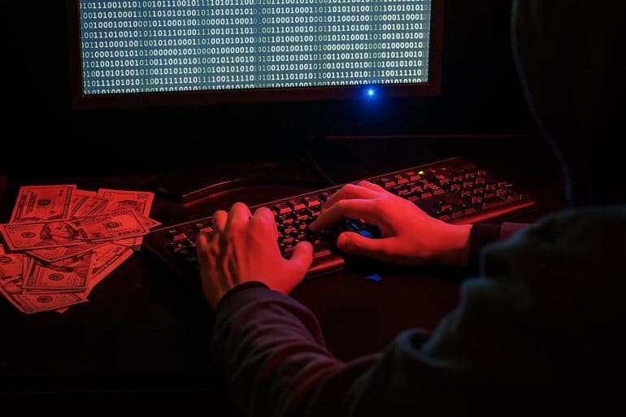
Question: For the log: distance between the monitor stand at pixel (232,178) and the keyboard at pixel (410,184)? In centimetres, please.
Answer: 24 cm

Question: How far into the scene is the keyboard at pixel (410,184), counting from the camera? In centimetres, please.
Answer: 144 cm

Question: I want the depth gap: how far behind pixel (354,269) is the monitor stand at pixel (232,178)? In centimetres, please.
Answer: 24 cm

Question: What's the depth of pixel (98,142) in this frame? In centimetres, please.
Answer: 163 cm

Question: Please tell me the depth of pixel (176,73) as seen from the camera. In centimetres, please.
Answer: 147 cm

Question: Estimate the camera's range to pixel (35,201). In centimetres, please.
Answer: 147 cm

